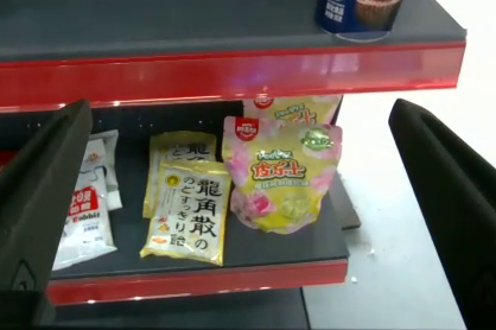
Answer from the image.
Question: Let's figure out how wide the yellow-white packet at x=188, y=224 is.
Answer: 123 millimetres

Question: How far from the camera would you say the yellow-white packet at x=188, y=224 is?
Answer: 667 millimetres

